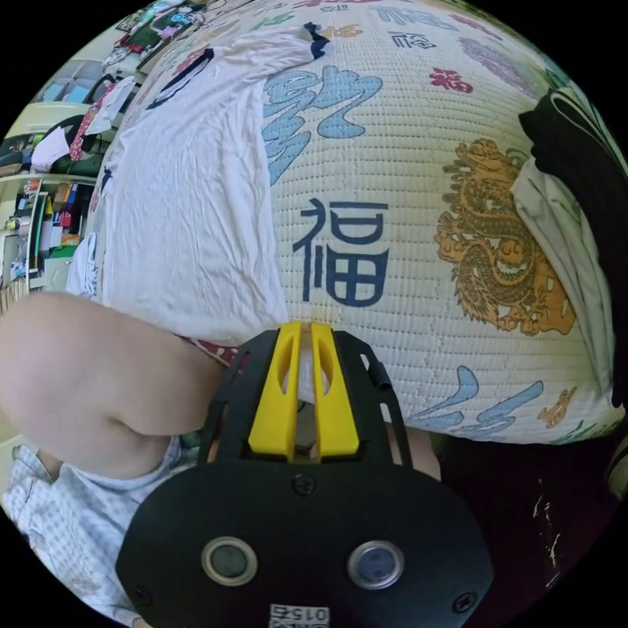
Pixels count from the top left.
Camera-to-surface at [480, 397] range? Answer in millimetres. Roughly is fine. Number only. 143
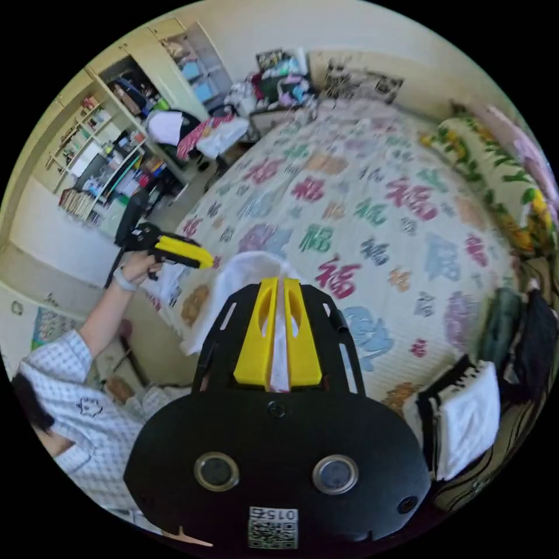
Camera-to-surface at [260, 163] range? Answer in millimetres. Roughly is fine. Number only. 763
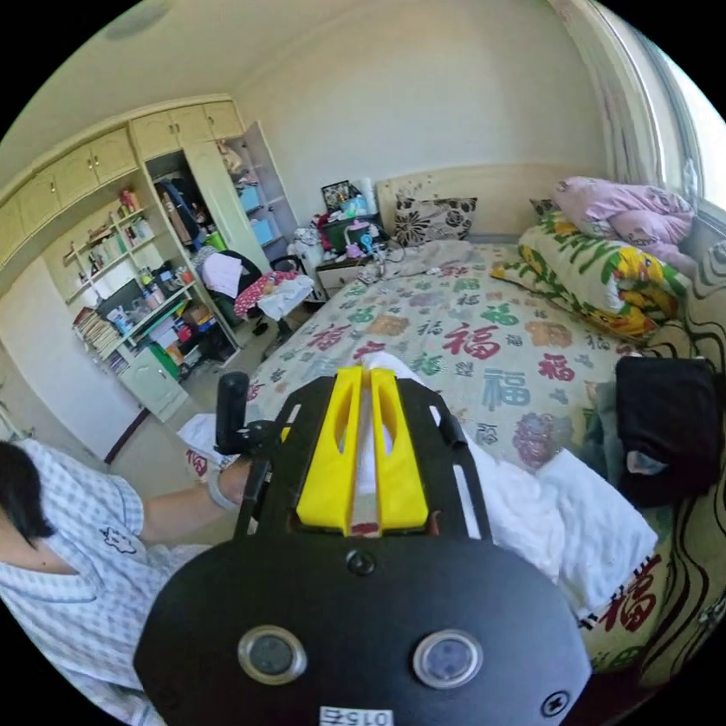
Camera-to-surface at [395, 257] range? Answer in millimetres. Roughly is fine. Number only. 1737
